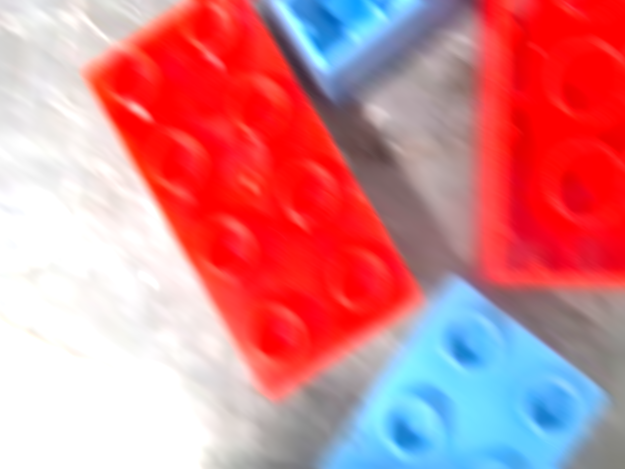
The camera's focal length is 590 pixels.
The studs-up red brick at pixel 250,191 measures 0.03 m across.
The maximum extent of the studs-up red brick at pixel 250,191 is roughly 0.06 m.
